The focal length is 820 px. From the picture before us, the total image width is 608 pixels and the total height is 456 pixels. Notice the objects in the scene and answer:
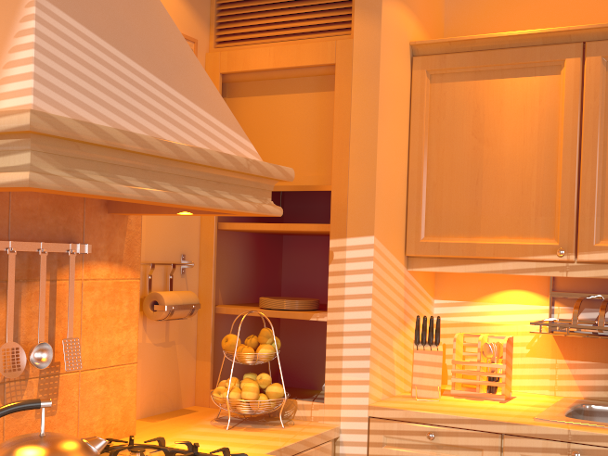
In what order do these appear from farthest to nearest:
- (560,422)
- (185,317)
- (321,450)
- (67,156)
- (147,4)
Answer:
(185,317)
(321,450)
(560,422)
(147,4)
(67,156)

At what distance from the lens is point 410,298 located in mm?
2994

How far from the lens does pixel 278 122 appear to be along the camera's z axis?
298cm

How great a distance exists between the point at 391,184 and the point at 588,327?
31.8 inches

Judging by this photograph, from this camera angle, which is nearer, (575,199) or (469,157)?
(575,199)

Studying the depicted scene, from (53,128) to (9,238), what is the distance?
71 centimetres

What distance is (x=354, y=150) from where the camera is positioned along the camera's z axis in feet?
9.03

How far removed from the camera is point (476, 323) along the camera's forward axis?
3.13m

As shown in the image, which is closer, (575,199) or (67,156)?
(67,156)

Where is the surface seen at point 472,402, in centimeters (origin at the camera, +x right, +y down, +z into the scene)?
(58, 60, 278)

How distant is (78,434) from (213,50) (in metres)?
1.48

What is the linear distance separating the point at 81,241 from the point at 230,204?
55 cm

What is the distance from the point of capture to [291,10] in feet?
9.66

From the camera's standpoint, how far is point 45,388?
2.20 m

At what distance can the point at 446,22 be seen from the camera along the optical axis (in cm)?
325

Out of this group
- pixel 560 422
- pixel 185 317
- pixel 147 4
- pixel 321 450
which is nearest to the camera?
pixel 147 4

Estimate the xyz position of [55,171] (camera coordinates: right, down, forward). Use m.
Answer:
(-0.45, -0.10, 1.54)

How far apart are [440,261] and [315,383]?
0.89 meters

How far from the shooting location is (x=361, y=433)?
2688mm

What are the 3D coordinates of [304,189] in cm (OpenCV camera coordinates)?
(0, -13, 291)

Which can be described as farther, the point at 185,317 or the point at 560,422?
the point at 185,317

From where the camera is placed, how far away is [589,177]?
2.63 meters

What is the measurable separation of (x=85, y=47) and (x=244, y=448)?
4.00 feet
